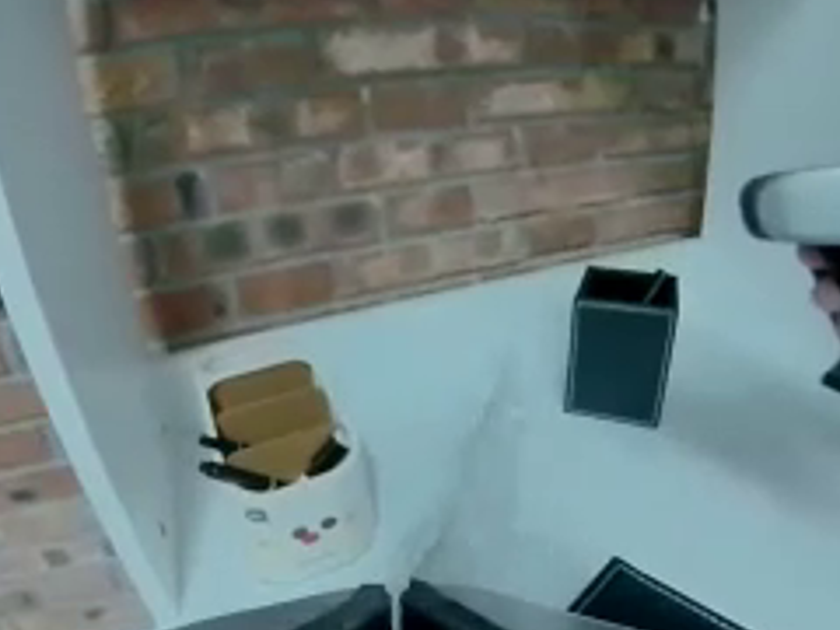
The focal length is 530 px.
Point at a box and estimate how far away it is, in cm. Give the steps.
Position in the image: (624, 313)
Endpoints: (573, 337), (670, 352)
Size in the image = √((670 - 573)² + (352 - 337)²) = 98 px
True size ≈ 8.2 cm
Distance from the camera = focal length · true size / size in the image = 530 · 8.2 / 98 = 44.3 cm
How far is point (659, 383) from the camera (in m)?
0.412
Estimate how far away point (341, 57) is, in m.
0.486
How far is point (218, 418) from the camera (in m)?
0.365
